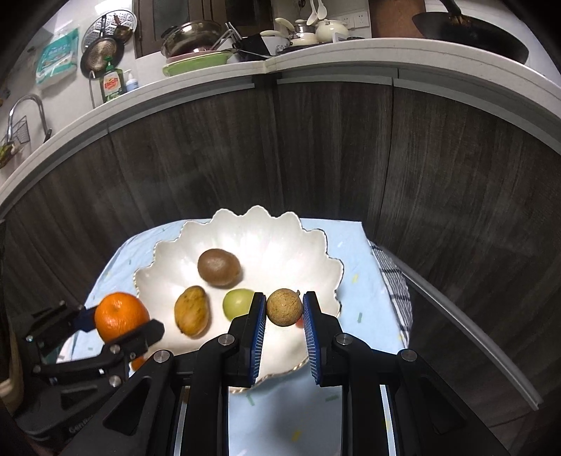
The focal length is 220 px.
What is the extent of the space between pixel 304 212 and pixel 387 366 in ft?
1.934

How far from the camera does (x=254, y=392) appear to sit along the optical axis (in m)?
0.199

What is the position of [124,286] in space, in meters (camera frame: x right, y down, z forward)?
(-0.302, 0.086, 0.324)

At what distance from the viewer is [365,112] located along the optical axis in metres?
0.297

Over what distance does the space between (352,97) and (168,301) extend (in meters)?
0.449

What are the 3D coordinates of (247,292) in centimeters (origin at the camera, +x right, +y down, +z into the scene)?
(-4.3, 6.0, 24.8)

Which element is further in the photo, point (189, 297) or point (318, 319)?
point (189, 297)

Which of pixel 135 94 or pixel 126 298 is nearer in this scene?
pixel 126 298

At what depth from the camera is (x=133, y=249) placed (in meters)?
0.402

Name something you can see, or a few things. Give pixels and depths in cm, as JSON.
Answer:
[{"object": "small tan round fruit", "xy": [284, 307], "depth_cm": 10.6}]

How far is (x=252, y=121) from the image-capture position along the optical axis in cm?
52.8

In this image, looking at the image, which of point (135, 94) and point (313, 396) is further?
point (135, 94)

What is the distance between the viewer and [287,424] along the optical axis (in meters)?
0.166

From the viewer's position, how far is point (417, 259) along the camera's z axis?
13.23 inches

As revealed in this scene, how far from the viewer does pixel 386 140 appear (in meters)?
0.293

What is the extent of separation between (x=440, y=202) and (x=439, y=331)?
262 mm

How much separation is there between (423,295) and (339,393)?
0.269 m

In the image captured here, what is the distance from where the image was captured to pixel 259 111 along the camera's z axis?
519 mm
